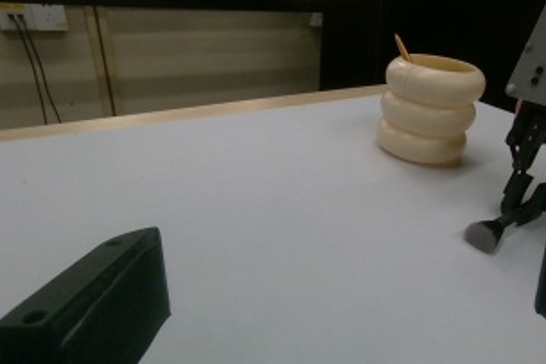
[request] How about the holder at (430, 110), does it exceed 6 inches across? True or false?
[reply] False
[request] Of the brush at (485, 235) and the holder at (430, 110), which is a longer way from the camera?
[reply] The holder
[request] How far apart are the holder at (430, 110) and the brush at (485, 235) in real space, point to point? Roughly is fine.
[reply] 6 inches
